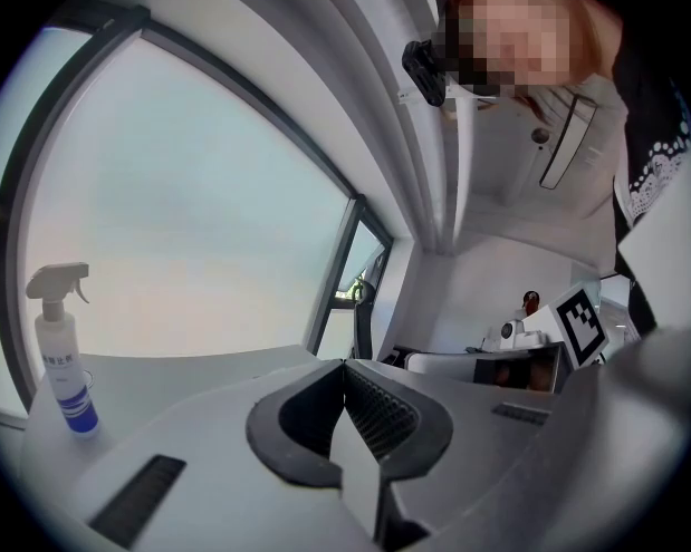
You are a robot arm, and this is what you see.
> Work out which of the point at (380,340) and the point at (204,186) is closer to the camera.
the point at (204,186)
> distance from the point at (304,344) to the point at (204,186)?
1.18m
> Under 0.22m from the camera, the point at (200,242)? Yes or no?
no
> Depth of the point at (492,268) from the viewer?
1.97m
